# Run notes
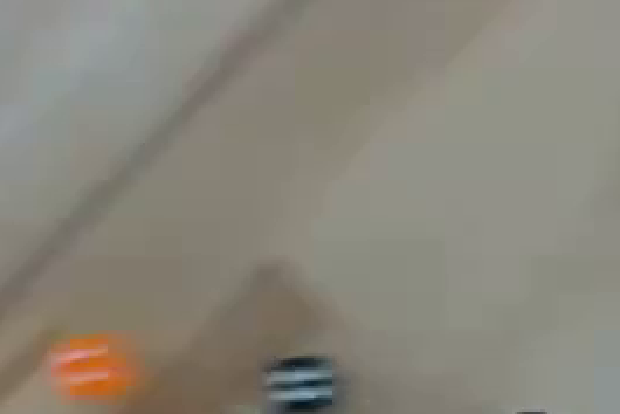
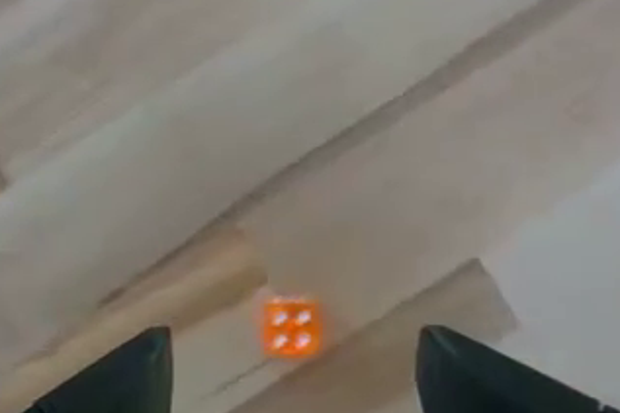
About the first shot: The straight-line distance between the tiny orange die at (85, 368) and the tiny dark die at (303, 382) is 57 millimetres.
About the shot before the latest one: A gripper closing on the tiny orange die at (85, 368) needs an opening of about 21 millimetres.
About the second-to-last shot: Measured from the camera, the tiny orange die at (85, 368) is 196 millimetres away.
